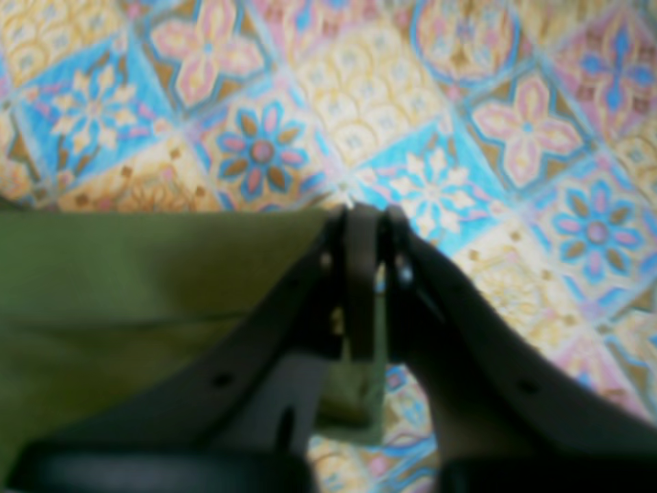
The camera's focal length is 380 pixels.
1. In this picture, how far from the camera is the point at (70,119)? Give it in millimeters. Answer in JSON.
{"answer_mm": 279}
2. How far off is the point at (539,205) from the point at (70,119)? Give it in millimeters. Answer in JSON.
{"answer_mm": 330}
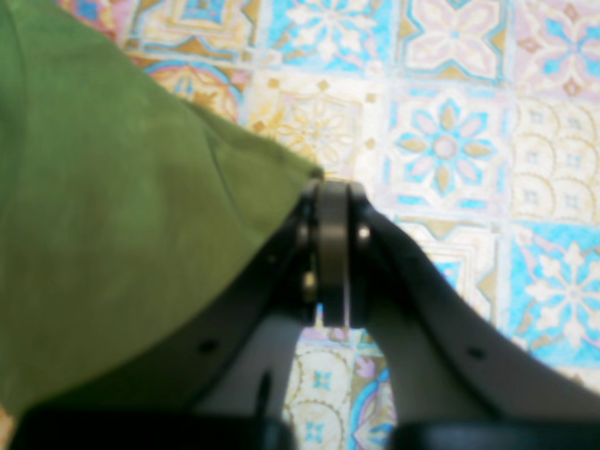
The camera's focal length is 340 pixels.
3. In this picture, how far from the camera is the point at (225,202)? Give it in millimeters. Answer in JSON.
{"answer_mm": 201}
4. How far off is the point at (514,130) from the point at (225,202)? Give it in millimeters. Answer in JSON.
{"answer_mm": 192}
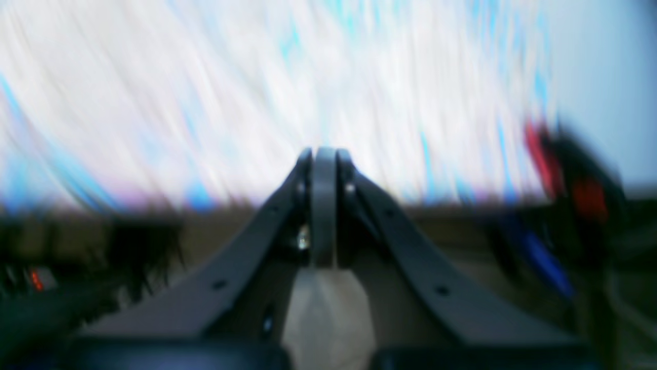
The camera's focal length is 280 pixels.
5. In this picture, how far from the camera is the point at (400,230)? Give it in millimeters. Answer in JSON.
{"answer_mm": 77}
6. How far off is the point at (400,230) from the point at (631,124)? Give it in millimeters. Answer in JSON.
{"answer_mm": 445}
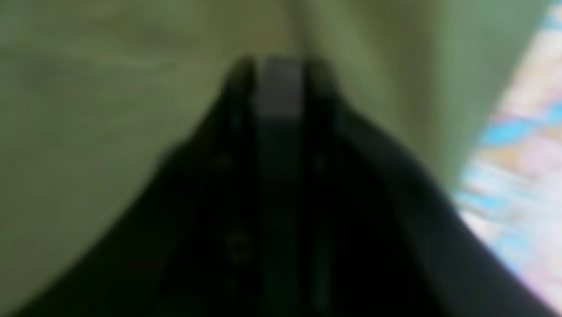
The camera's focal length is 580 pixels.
7. In this picture, how far from the camera is the point at (92,270)? Give it in millimeters. Answer in JSON.
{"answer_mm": 69}
8. How far off is the point at (558,42) from the point at (136,229)? Give it in millimeters. Answer in JSON.
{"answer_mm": 110}
